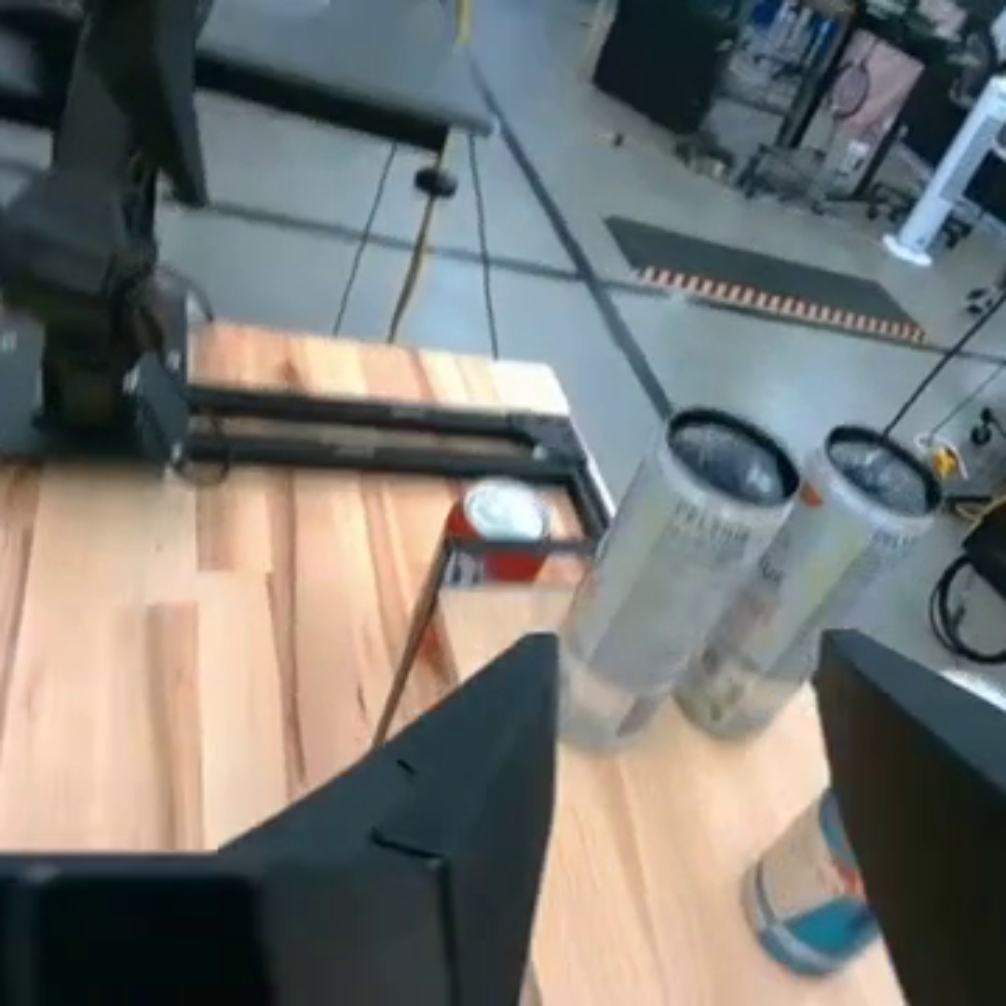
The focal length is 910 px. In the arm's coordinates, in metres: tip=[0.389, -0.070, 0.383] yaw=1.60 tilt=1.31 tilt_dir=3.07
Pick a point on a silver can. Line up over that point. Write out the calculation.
Silver can: pixel (716, 479)
Going straight down, the gripper lands: below the picture
Gap right in the picture ≈ 0.061 m
Gap up in the picture ≈ 0.186 m
Picture right, in the arm's axes = (cos(yaw), sin(yaw)) = (cos(1.60), sin(1.60)) = (-0.029, 1.000)
Picture up, in the arm's axes = (-sin(yaw), cos(yaw)) = (-1.000, -0.029)
Move = gap right × picture right + gap up × picture up = 0.061 × (-0.029, 1.000) + 0.186 × (-1.000, -0.029) = (-0.188, 0.056) m
New position = tip + move = (0.389, -0.070) + (-0.188, 0.056) = (0.201, -0.014) m
Distance to move = √((-0.188)² + 0.056²) = 0.196 m
Already lined up (within 0.02 m)? 0.196 ≥ 0.02, so no
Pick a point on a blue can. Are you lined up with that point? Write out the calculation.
Blue can: pixel (808, 912)
Going straight down, the gripper lands: below the picture
Gap right in the picture ≈ 0.148 m
Gap up in the picture ≈ 0.106 m
Picture right, in the arm's axes = (cos(yaw), sin(yaw)) = (cos(1.60), sin(1.60)) = (-0.029, 1.000)
Picture up, in the arm's axes = (-sin(yaw), cos(yaw)) = (-1.000, -0.029)
Move = gap right × picture right + gap up × picture up = 0.148 × (-0.029, 1.000) + 0.106 × (-1.000, -0.029) = (-0.110, 0.145) m
New position = tip + move = (0.389, -0.070) + (-0.110, 0.145) = (0.279, 0.075) m
Distance to move = √((-0.110)² + 0.145²) = 0.182 m
Lined up (within 0.02 m)? 0.182 ≥ 0.02, so no
